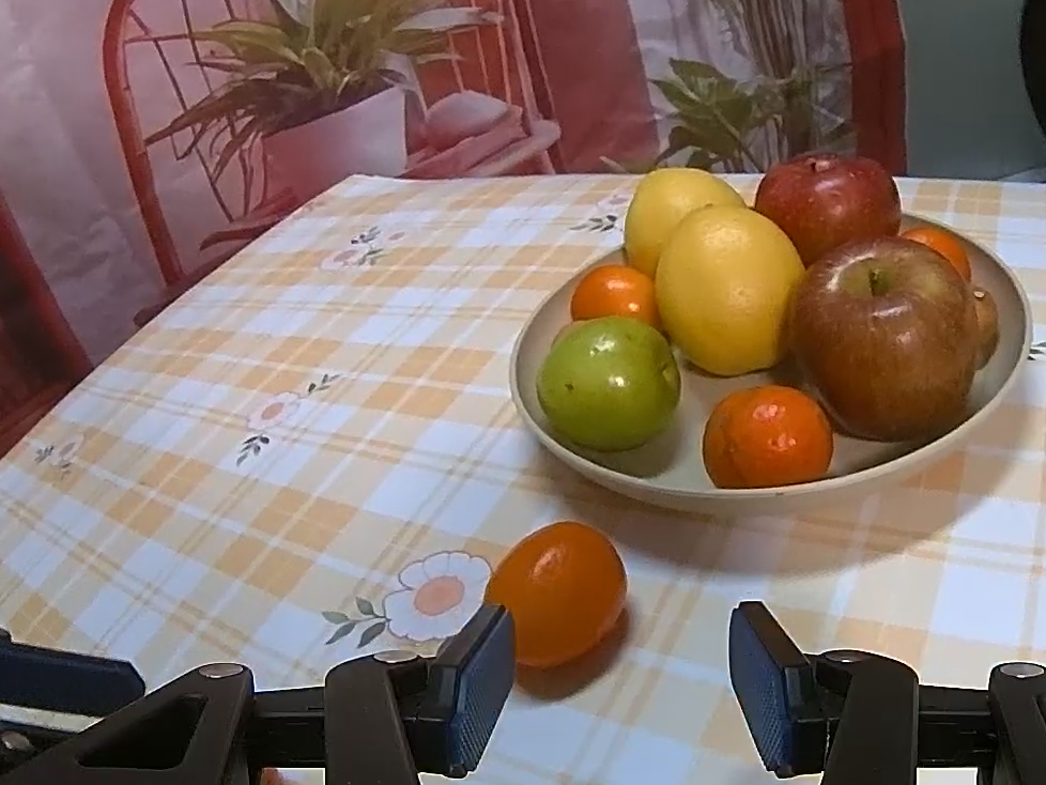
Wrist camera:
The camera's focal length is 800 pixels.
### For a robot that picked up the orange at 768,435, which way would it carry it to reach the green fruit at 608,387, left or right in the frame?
Left

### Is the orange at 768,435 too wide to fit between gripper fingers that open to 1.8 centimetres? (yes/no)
Yes

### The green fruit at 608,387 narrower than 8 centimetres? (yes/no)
Yes

